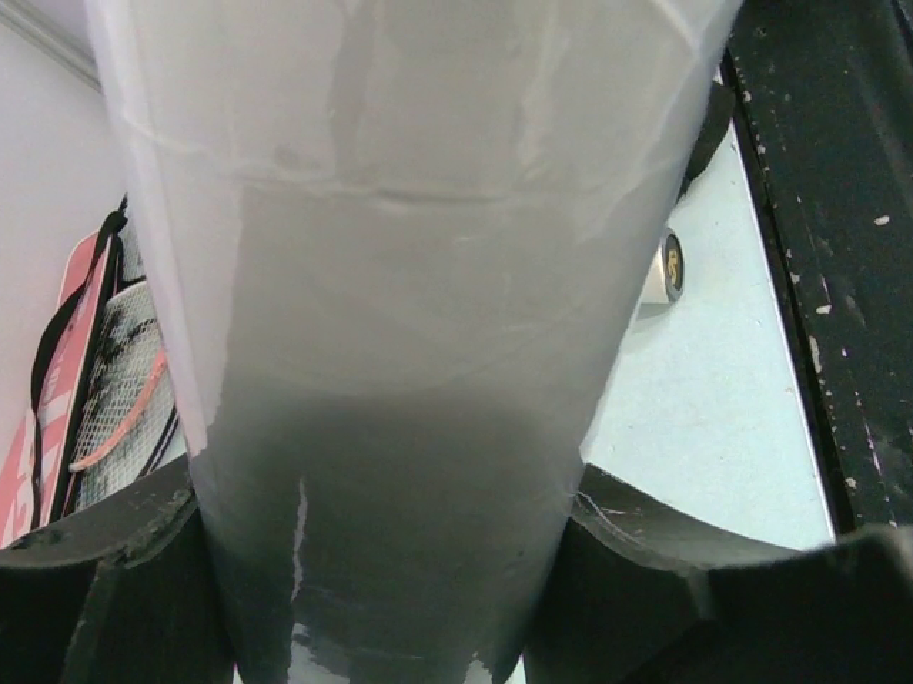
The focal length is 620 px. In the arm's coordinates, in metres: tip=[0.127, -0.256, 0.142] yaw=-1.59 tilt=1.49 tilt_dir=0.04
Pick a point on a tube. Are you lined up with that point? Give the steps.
Tube: pixel (407, 157)
Where the gripper would land if it went straight down: (610, 537)
Gap right in the picture ≈ 0.067 m (as if seen from straight overhead; perspective puts the point's pixel left of the landing spot)
Gap up in the picture ≈ -0.029 m (as if seen from straight overhead; perspective puts the point's pixel above the landing spot)
Picture right, in the arm's axes = (cos(yaw), sin(yaw)) = (cos(-1.59), sin(-1.59)) = (-0.019, -1.000)
Picture up, in the arm's axes = (-sin(yaw), cos(yaw)) = (1.000, -0.019)
Move = gap right × picture right + gap up × picture up = 0.067 × (-0.019, -1.000) + (-0.029) × (1.000, -0.019) = (-0.030, -0.066) m
Target = tip + move = (0.127, -0.256) + (-0.030, -0.066) = (0.097, -0.322) m
Distance to move = √((-0.030)² + (-0.066)²) = 0.072 m
Lined up (within 0.02 m)? 0.072 ≥ 0.02, so no
